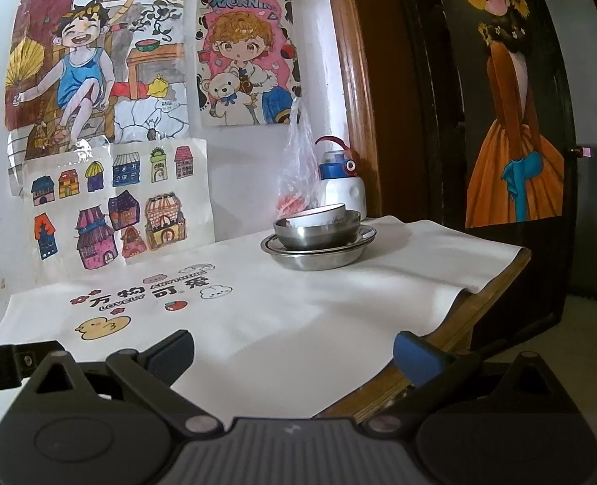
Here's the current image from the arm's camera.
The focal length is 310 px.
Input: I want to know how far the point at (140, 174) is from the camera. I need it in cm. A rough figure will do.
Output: 54 cm or so.
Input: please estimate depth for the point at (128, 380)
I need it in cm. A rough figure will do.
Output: About 7 cm.
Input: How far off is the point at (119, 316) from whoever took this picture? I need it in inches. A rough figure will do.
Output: It's about 13 in away.
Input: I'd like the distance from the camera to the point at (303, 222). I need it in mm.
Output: The depth is 433 mm.
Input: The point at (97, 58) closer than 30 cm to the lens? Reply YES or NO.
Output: NO
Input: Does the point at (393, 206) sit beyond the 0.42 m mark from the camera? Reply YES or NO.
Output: YES
